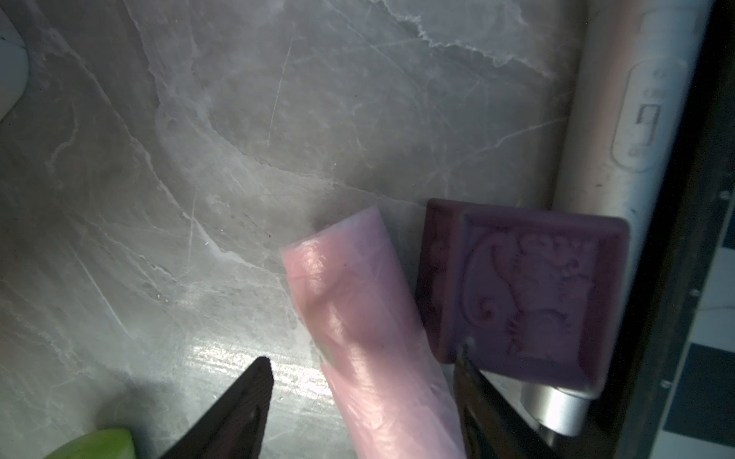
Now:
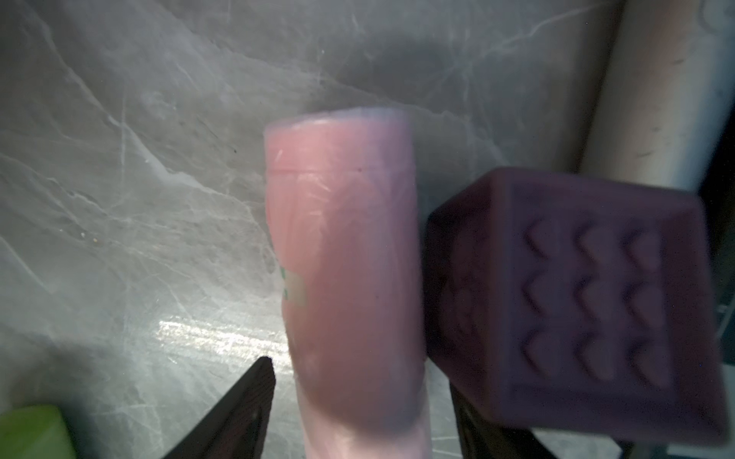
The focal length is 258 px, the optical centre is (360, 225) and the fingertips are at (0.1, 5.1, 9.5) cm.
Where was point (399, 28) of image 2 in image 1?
[391, 146]
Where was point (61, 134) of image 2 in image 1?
[151, 225]
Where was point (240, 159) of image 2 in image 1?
[273, 241]
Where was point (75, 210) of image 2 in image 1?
[155, 278]
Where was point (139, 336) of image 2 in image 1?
[192, 376]
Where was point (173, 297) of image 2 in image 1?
[219, 346]
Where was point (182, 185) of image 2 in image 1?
[230, 261]
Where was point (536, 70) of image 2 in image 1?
[503, 172]
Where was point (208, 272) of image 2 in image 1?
[246, 327]
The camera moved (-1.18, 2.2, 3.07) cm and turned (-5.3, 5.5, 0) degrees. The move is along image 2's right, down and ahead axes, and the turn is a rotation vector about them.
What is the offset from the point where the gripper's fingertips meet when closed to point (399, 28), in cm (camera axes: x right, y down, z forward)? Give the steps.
Match in image 1: (391, 146)
Lens distortion: small
With the camera's turn undone = (391, 146) rotated by (5.3, -5.5, 0) degrees = (367, 120)
Disparity in y = 120 − 28 = 92 px
Pixels from centre = 120 − 225 = -105 px
Depth = (focal length × move down − pixels from centre × move ahead) / disparity = (258 × 2.2 − (-105) × 3.07) / 92 = (567.6 − (-322.35)) / 92 = 889.95 / 92 = 9.7 cm
Right of the camera ≈ 1.5 cm
Down from the camera ≈ -6.9 cm
From the fingertips = (right, down, depth) − fingertips = (1.5, -6.9, 9.7) − (0.1, 5.1, 9.5) = (1.4, -12.0, 0.2) cm
Between the fingers? no
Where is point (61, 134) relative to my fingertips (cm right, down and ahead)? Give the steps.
Match in image 1: (151, 225)
Lens distortion: small, but non-square pixels can throw off triangulation
Depth by eye ≈ 10.7 cm
Right of the camera ≈ -12.5 cm
Down from the camera ≈ -3.5 cm
From the fingertips = (right, down, depth) − fingertips = (-12.5, -3.5, 10.7) − (0.1, 5.1, 9.5) = (-12.6, -8.6, 1.2) cm
Between the fingers? no
